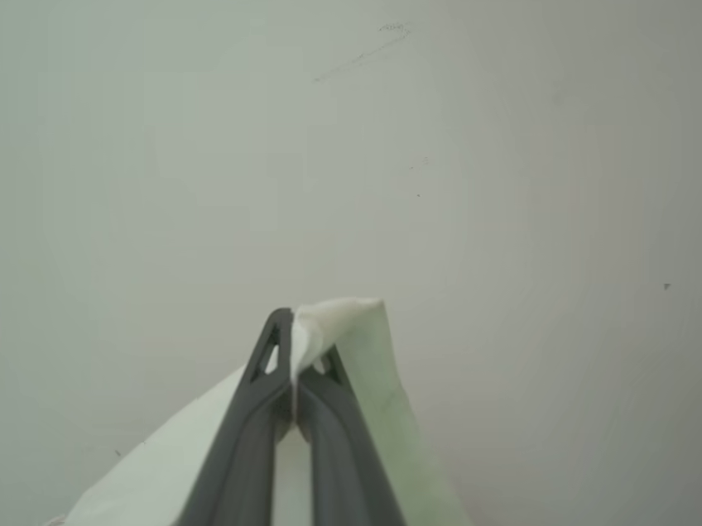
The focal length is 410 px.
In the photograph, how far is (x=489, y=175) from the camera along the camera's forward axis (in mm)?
330

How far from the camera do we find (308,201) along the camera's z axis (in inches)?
15.02

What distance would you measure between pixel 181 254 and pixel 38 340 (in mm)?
209

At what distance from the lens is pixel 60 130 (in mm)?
398

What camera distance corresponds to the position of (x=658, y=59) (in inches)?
12.11

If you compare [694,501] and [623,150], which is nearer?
[623,150]

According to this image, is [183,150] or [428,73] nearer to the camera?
[428,73]

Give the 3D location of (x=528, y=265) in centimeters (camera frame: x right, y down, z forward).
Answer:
(13.9, 0.2, 34.0)

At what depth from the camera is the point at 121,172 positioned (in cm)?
40.6

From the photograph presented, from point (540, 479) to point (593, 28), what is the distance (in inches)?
14.68

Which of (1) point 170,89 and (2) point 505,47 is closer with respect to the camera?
(2) point 505,47

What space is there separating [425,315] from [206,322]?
22.2 centimetres

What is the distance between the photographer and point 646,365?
0.349 metres

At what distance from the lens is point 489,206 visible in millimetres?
334

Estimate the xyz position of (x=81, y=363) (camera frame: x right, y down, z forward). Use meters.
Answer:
(-0.309, 0.116, 0.428)

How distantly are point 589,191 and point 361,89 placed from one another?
8.02 inches

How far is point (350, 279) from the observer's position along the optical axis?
351mm

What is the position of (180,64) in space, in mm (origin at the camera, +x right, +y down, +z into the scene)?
(-171, -200, 388)

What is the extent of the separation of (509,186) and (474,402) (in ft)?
0.601

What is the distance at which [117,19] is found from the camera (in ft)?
1.252

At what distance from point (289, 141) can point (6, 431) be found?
1.592 ft
